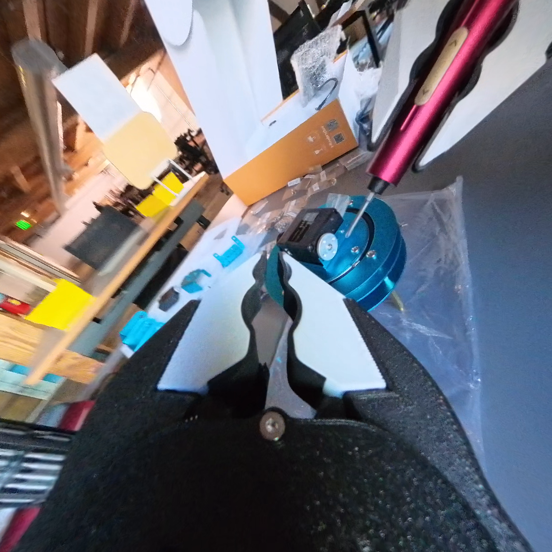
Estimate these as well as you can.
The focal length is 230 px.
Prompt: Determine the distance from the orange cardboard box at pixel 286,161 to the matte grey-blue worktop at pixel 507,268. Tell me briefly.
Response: Around 15.6 inches, point to point.

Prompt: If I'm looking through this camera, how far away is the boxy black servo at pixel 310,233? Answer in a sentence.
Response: I'd estimate 6.8 inches.

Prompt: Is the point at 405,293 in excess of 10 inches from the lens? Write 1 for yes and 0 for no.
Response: 0

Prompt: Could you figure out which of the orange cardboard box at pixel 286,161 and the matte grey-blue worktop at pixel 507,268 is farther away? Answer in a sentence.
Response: The orange cardboard box is farther.

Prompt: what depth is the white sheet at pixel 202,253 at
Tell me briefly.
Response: Somewhere near 21.6 inches.

